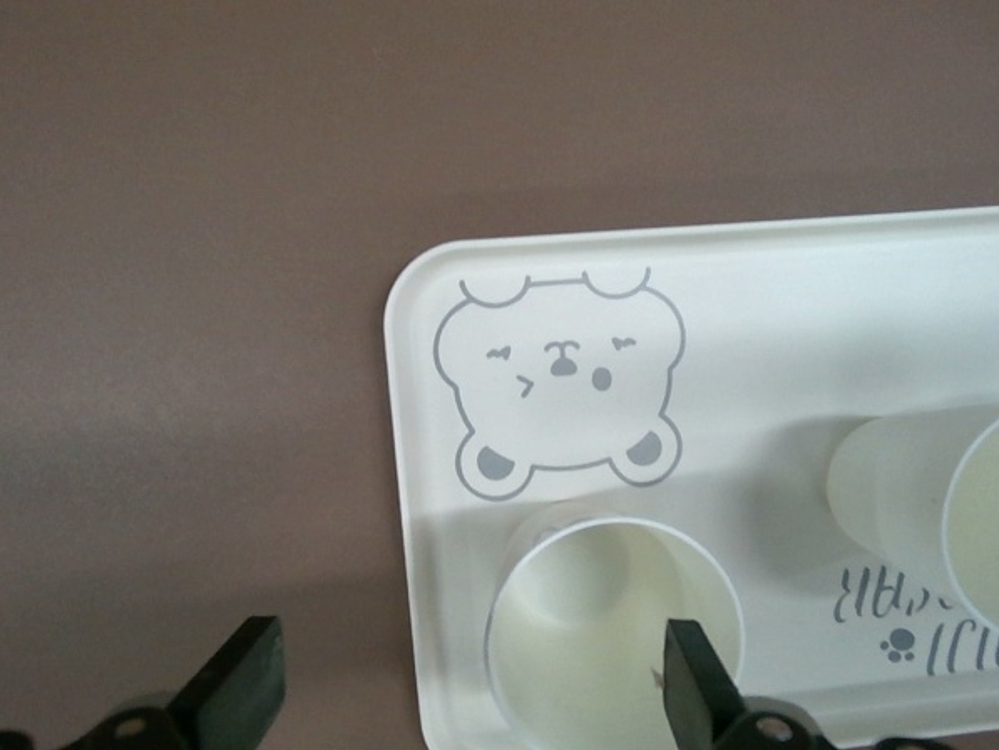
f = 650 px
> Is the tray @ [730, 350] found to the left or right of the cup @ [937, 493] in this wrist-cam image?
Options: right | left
left
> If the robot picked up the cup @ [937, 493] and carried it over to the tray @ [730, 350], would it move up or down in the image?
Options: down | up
up
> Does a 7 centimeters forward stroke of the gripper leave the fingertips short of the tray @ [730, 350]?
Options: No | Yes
Yes
